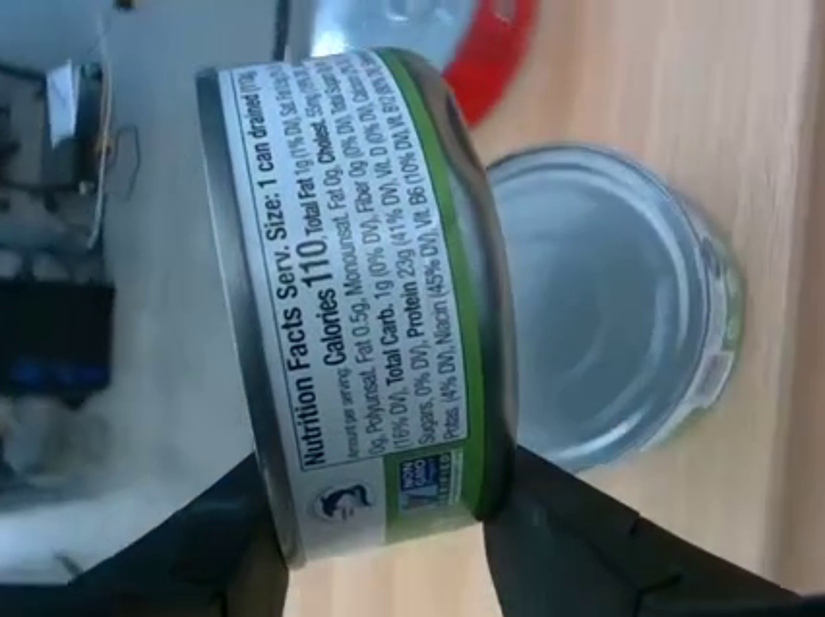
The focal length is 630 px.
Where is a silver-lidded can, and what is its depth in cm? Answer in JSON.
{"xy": [359, 238], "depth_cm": 7.2}
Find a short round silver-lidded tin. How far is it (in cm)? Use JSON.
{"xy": [622, 267], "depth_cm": 13.8}
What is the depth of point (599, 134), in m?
0.177
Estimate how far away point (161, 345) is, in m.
2.365
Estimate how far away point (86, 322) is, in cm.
265.7
